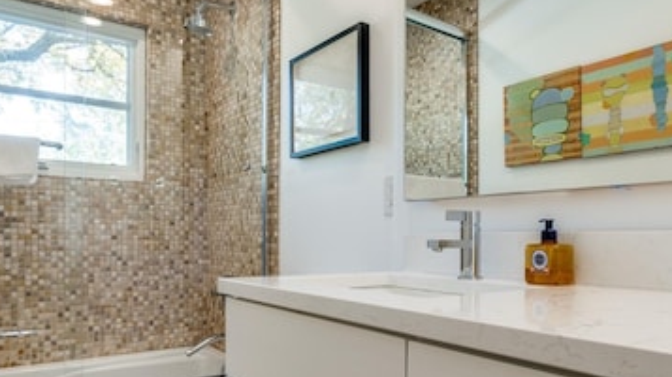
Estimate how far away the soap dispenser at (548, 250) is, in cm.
106.9
